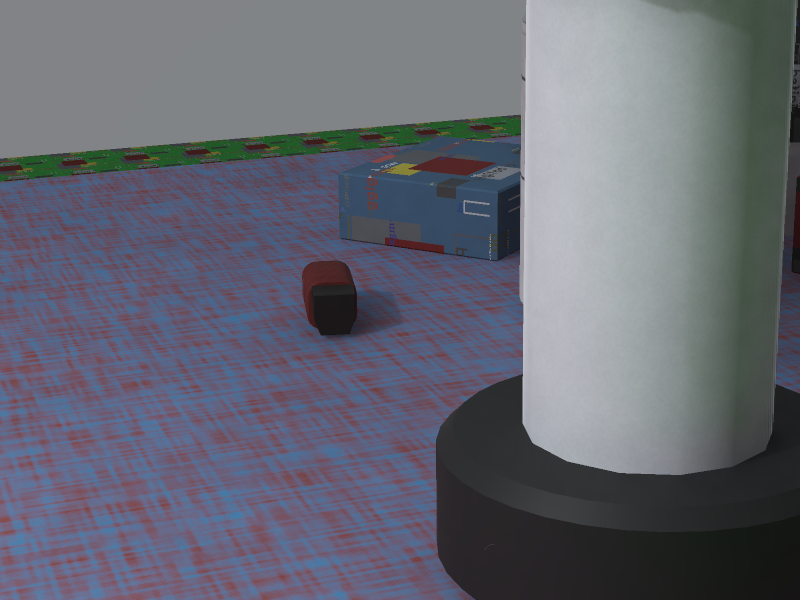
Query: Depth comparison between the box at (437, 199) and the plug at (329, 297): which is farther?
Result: box
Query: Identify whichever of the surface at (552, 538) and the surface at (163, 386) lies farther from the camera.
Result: surface at (163, 386)
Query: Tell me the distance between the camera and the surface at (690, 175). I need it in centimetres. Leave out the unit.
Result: 34.6
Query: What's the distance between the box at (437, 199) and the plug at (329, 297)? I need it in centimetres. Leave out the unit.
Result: 11.7
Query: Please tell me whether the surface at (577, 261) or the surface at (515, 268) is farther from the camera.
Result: surface at (515, 268)
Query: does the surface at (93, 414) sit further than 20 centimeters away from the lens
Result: Yes.
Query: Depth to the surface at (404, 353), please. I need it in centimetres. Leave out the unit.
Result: 55.5
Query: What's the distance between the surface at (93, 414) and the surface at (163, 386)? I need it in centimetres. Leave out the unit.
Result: 3.0
